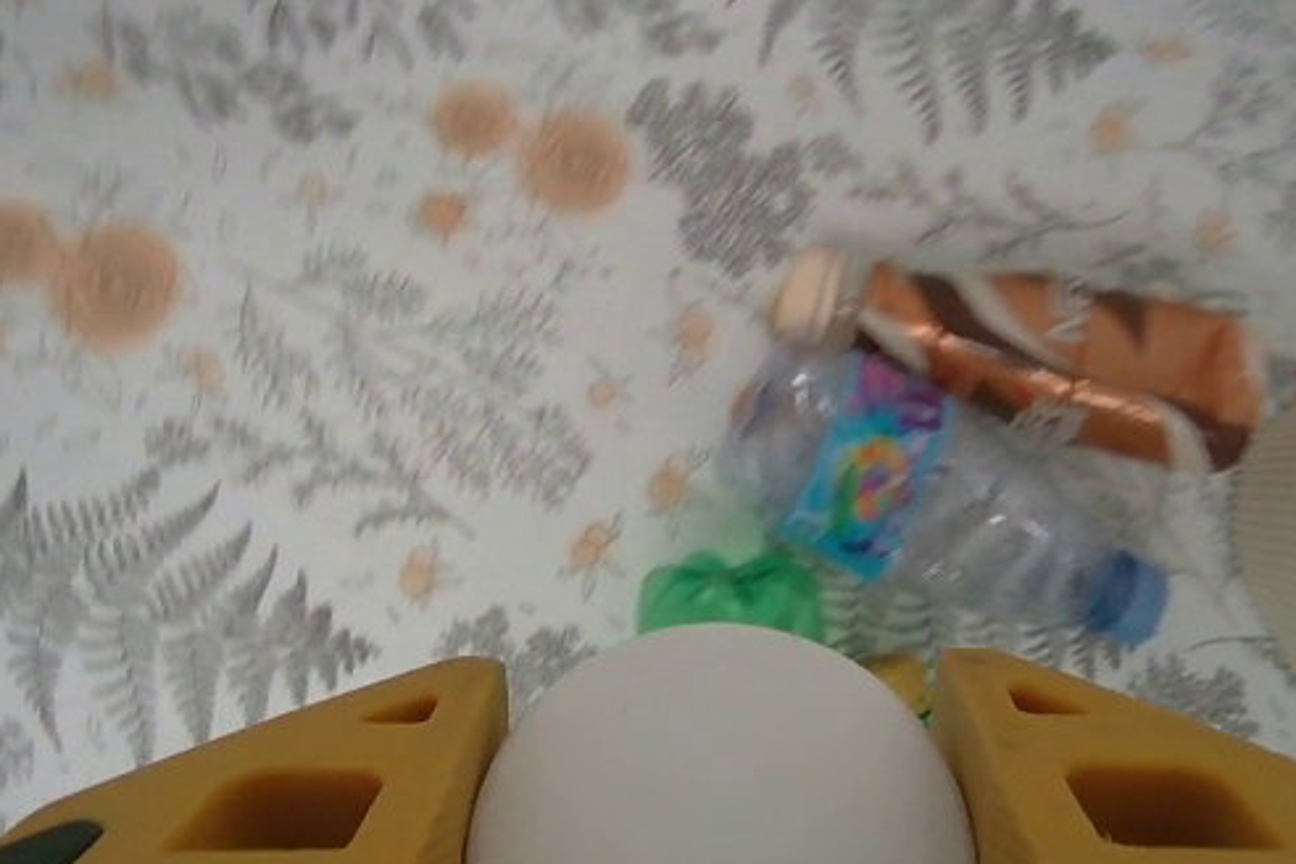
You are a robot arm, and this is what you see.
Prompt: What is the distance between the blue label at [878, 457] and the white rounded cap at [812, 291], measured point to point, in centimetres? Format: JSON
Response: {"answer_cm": 6.4}

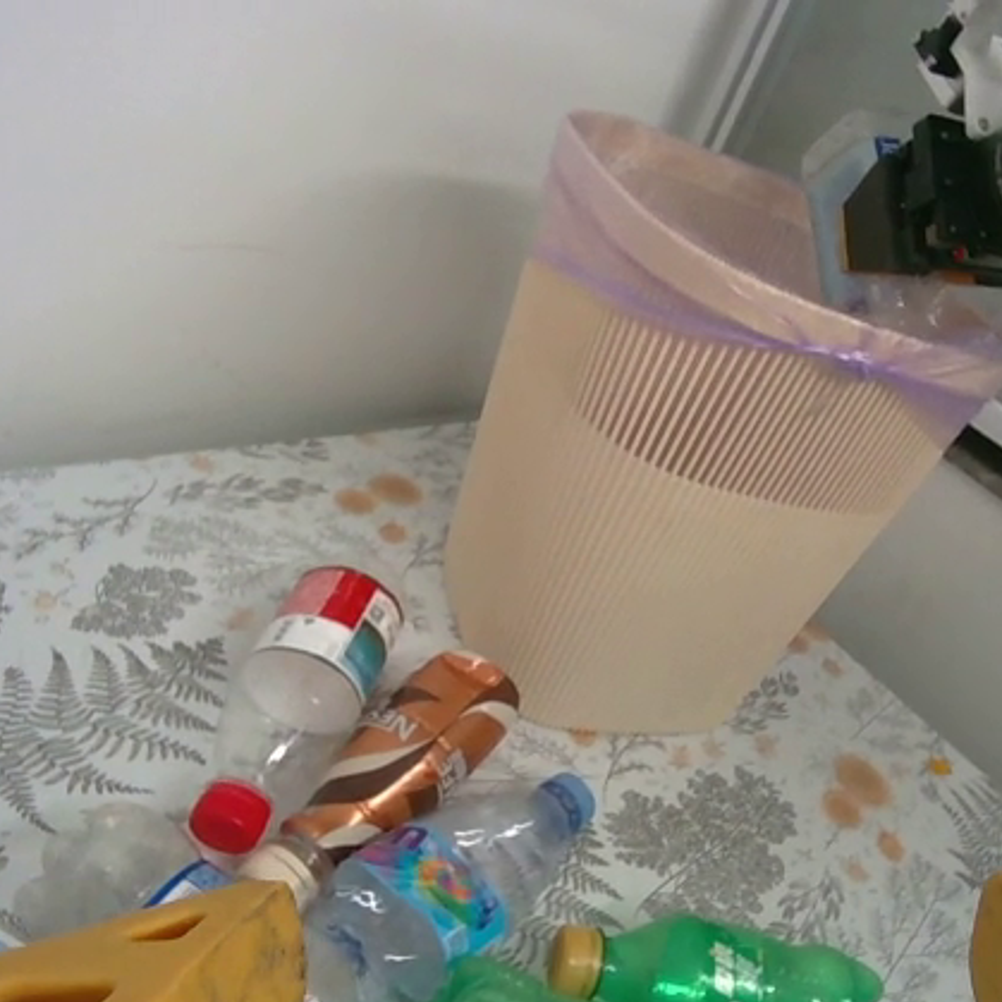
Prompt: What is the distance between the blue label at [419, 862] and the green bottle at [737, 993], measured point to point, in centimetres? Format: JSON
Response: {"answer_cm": 15.2}

